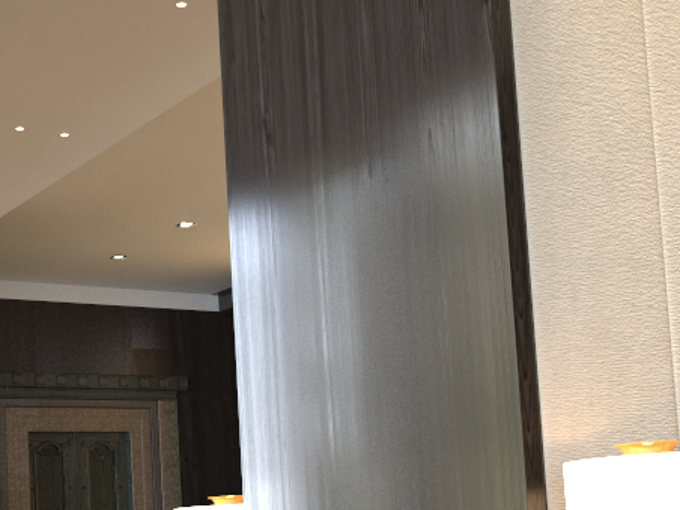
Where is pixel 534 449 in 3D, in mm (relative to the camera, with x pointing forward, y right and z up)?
(3110, 458, -455)

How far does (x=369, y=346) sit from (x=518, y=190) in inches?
24.5

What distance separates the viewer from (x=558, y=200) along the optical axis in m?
3.33

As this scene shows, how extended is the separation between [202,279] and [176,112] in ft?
19.6

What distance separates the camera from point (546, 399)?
3175 mm

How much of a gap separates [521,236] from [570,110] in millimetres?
397

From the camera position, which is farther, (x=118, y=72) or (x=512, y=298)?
(x=118, y=72)

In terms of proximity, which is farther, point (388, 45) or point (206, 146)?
point (206, 146)

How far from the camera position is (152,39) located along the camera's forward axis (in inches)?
315

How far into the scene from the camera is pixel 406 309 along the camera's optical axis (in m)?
3.46

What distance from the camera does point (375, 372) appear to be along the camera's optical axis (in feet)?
11.7

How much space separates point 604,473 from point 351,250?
1.16 meters

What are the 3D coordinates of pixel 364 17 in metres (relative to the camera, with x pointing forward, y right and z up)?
(3.72, 0.07, 0.64)

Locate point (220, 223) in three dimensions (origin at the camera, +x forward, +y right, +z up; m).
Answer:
(13.20, -1.18, 0.30)

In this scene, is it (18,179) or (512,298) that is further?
(18,179)

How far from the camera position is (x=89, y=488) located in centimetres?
1532

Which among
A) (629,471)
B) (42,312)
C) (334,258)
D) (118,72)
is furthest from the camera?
(42,312)

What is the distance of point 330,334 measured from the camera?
12.3 ft

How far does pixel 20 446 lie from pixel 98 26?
321 inches

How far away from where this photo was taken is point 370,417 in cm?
355

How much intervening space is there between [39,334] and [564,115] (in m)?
12.6

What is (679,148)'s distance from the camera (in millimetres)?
3642

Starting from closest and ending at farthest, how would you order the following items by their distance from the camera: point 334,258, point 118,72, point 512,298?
1. point 512,298
2. point 334,258
3. point 118,72
